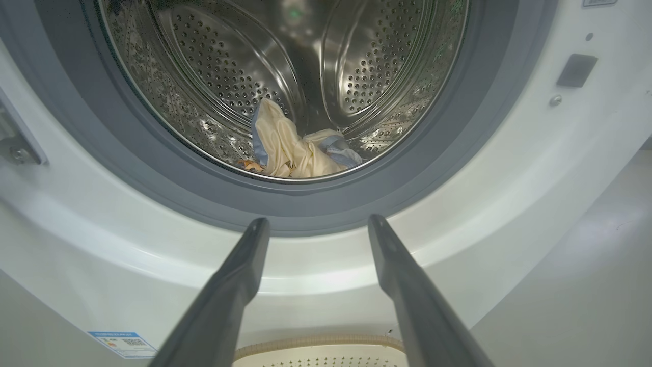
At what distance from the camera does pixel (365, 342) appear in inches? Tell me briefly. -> The distance between the lens and pixel (365, 342) is 12.4 inches.
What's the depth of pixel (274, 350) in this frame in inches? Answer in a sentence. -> The estimated depth of pixel (274, 350) from the camera is 12.1 inches.
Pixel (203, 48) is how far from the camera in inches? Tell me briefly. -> Judging by eye, pixel (203, 48) is 15.6 inches from the camera.
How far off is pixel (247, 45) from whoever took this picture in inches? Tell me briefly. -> The z-distance from the camera to pixel (247, 45) is 15.8 inches.
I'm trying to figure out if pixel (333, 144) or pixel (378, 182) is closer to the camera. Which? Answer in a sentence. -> Checking pixel (333, 144) against pixel (378, 182), the one with less depth is pixel (378, 182).
